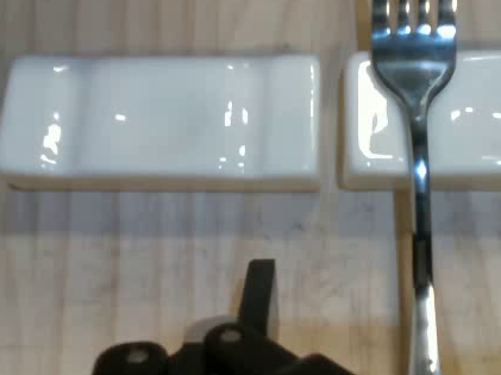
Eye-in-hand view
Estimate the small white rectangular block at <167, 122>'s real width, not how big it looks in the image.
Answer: around 4.4 centimeters
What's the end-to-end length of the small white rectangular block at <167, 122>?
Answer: around 10.3 centimeters
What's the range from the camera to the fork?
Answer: around 22.3 centimeters
